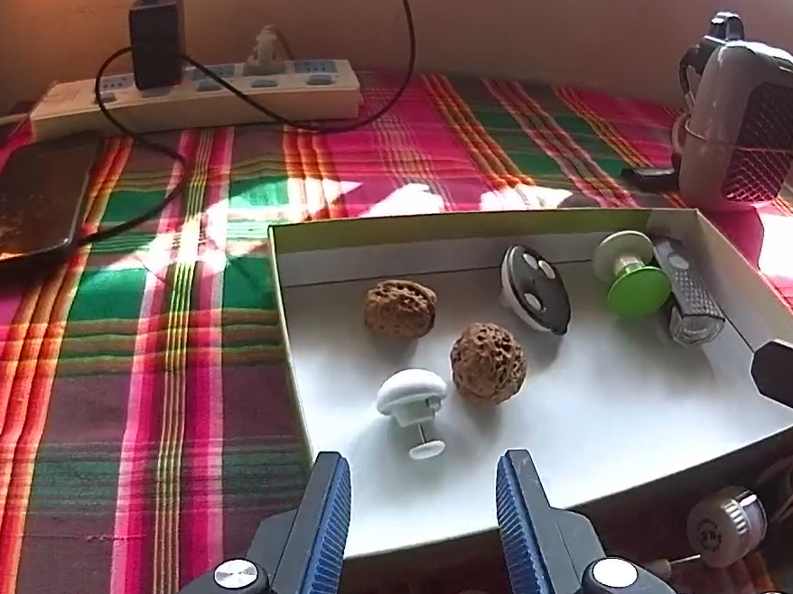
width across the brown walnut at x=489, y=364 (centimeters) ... 3.0
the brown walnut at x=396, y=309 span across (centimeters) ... 2.8
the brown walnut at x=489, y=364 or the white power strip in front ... brown walnut
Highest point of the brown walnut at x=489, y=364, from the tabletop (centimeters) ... 3.0
